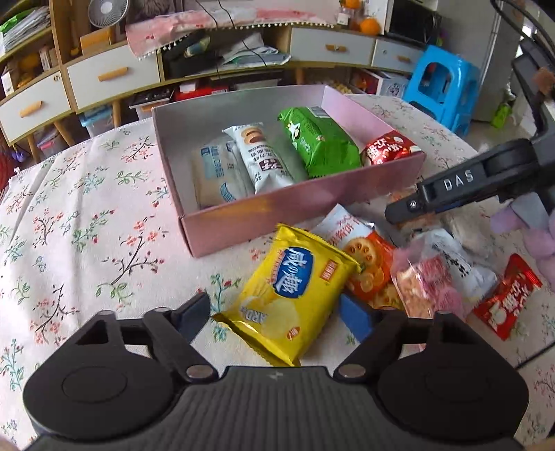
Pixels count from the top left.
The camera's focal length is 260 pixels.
Tell me the distance from the camera to the green pack located at [319, 145]. In cm, please. No need to be exact.

23 cm

Q: distance between the orange biscuit pack located at [368, 264] and the red pack located at [385, 149]? In cm, please. No need to be exact.

13 cm

The orange biscuit pack located at [368, 264] — depth? In cm, please. No need to be exact.

17 cm

Between the red pack located at [385, 149] and the pink box located at [243, 221], which is nearer the lens?

The pink box

